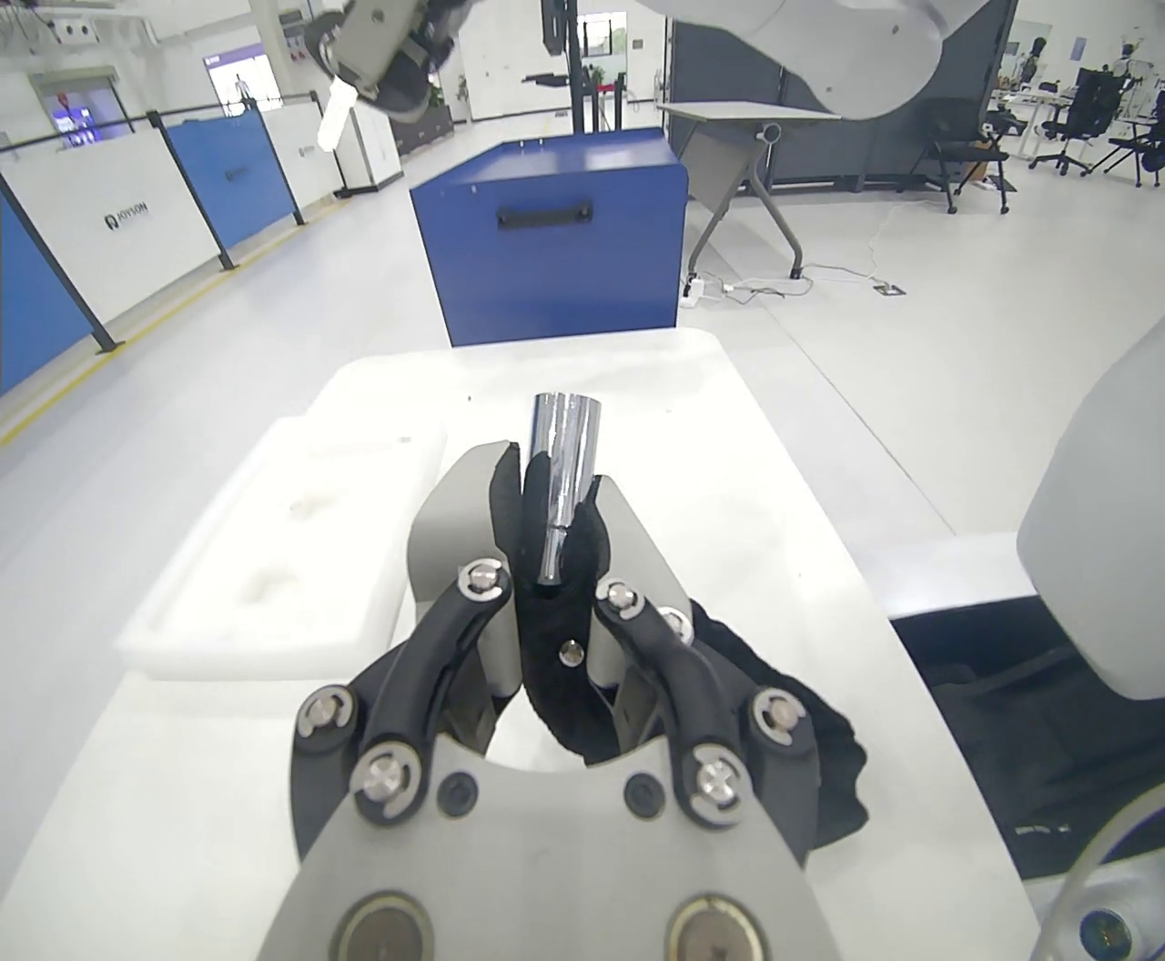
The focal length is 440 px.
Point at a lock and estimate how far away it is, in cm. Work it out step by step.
Position in the image: (565, 453)
Edges: (550, 585), (568, 393)
Apparent size = sqrt((568 - 550)^2 + (585 - 393)^2) = 193 px
True size: about 5.4 cm
Depth = focal length * true size / apparent size = 440 * 5.4 / 193 = 12.3 cm
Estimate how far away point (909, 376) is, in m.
1.58
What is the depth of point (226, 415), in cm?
180.2
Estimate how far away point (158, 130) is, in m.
2.82
